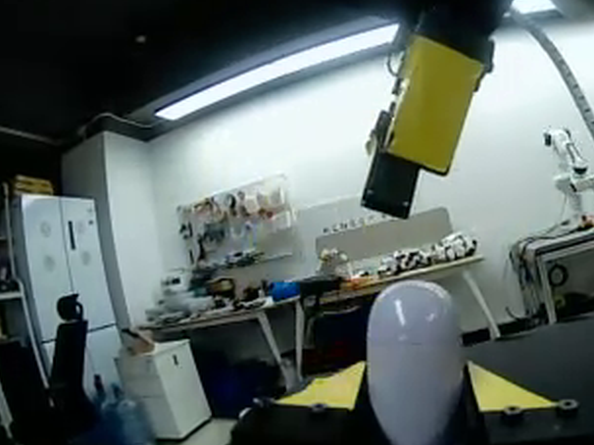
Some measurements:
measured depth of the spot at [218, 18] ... 340 cm
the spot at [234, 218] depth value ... 363 cm
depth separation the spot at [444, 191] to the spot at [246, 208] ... 62 cm
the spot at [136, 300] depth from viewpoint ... 347 cm
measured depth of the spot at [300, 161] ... 344 cm
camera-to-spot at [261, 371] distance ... 284 cm
